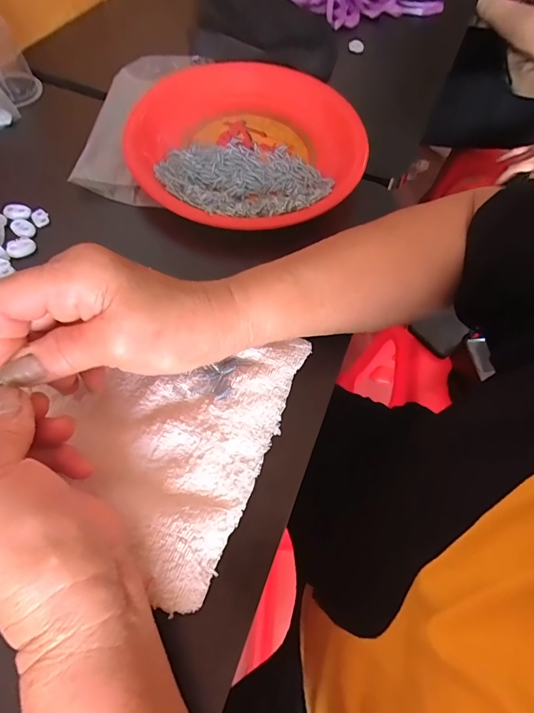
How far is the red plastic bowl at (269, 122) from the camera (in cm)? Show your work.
Edge pixels: (123, 146), (369, 146)
Actual size ≈ 24.1 cm
Size in the image = 369 - 123 = 246 px
Focal length ≈ 410 px
Depth = focal length × actual size / size in the image = 410 × 24.1 / 246 = 40.2 cm
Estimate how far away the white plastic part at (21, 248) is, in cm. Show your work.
Edge pixels: (5, 248), (36, 248)
Actual size ≈ 2.6 cm
Size in the image = 36 - 5 = 31 px
Depth = focal length × actual size / size in the image = 410 × 2.6 / 31 = 34.4 cm
